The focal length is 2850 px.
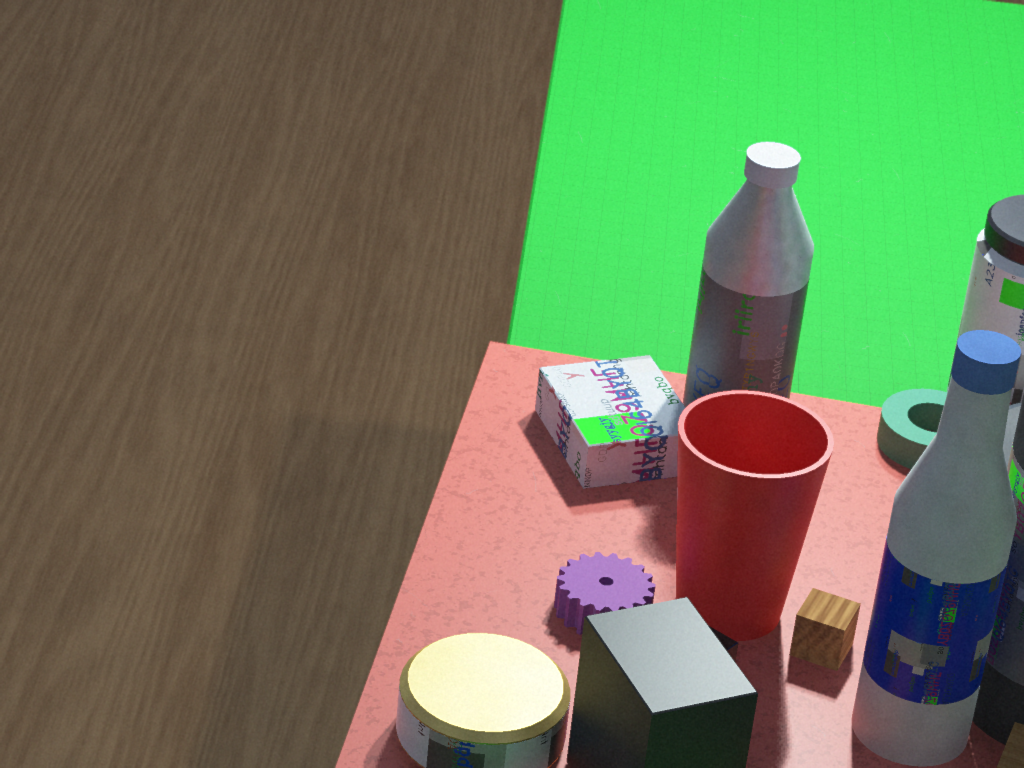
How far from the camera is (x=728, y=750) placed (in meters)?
1.34

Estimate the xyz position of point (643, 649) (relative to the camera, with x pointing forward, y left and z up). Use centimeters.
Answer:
(134.4, -6.2, -12.5)

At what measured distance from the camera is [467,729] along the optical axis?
1.37 metres

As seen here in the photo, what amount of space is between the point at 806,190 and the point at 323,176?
1.60m

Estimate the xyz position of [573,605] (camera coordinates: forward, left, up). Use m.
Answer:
(1.498, -0.032, -0.117)

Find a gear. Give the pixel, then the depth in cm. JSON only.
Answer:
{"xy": [600, 587], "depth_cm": 150.5}

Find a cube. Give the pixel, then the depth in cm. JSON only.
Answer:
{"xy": [824, 629], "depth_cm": 148.4}

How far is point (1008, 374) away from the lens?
4.357 feet

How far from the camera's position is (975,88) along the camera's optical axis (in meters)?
2.10

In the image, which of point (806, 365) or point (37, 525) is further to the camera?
point (37, 525)

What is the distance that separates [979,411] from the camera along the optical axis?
133.6 cm

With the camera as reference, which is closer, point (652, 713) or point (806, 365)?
point (652, 713)

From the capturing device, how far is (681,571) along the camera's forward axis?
150.4 cm

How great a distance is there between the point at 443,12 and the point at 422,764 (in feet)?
8.52

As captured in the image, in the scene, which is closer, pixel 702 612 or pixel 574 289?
pixel 702 612

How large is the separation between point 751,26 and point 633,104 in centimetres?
17.4

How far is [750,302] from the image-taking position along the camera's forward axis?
1.60 metres

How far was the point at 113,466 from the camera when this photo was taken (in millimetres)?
2920

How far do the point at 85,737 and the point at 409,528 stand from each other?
0.45 meters
